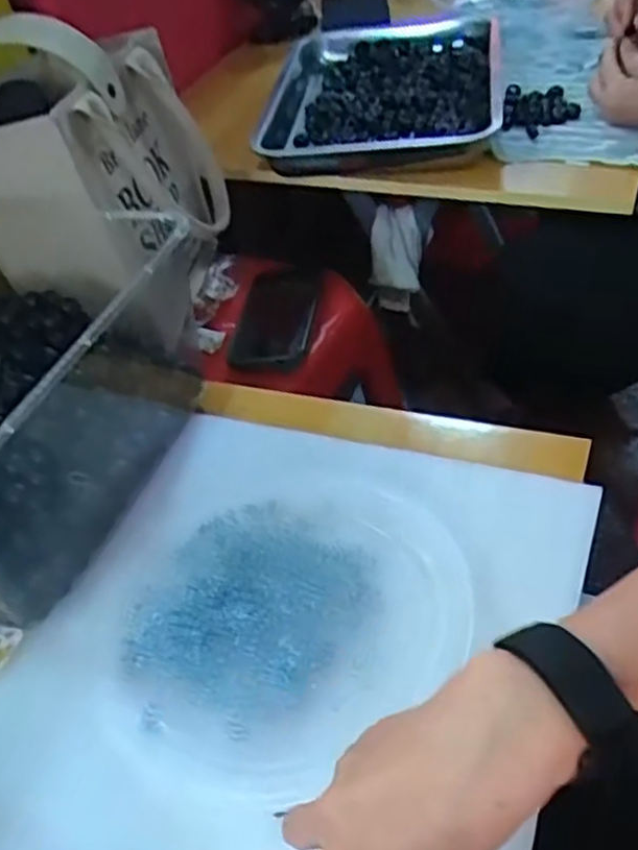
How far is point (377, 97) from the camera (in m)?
0.815
